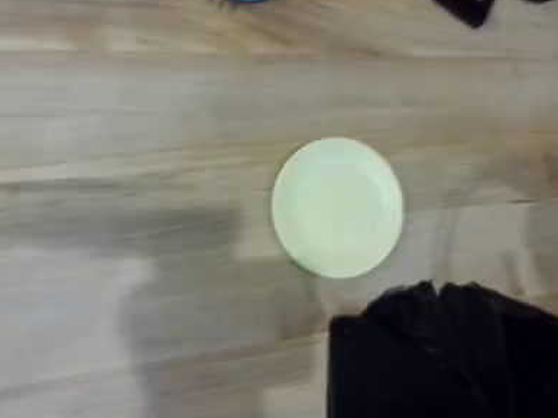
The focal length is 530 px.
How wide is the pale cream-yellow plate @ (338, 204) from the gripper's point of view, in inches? That'd be about 4.5 in.
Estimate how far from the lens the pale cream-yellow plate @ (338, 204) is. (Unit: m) That's 0.437 m.
